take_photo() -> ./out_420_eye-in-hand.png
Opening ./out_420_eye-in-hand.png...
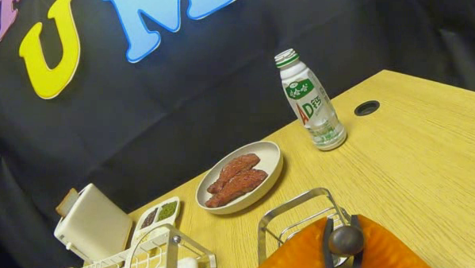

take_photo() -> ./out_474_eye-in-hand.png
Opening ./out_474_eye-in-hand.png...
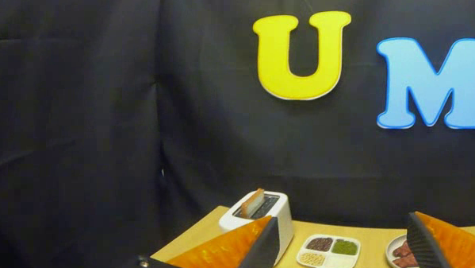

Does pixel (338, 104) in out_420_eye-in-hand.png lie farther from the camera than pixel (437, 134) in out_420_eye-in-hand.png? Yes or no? Yes
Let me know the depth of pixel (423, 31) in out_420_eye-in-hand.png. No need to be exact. 0.57 meters
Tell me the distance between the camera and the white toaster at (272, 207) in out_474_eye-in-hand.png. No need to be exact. 0.63 meters
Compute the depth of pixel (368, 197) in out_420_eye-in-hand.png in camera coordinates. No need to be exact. 0.26 meters
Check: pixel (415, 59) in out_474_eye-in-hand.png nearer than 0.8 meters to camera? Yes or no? Yes
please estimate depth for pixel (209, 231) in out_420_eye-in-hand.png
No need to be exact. 0.42 meters
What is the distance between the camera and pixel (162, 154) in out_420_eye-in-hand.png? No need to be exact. 0.73 meters
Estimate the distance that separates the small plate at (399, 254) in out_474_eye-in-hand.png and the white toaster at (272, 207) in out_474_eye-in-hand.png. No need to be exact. 0.35 meters
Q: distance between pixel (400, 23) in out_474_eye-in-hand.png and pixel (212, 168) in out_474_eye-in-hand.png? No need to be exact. 0.87 meters
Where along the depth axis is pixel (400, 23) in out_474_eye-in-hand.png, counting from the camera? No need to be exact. 0.58 meters
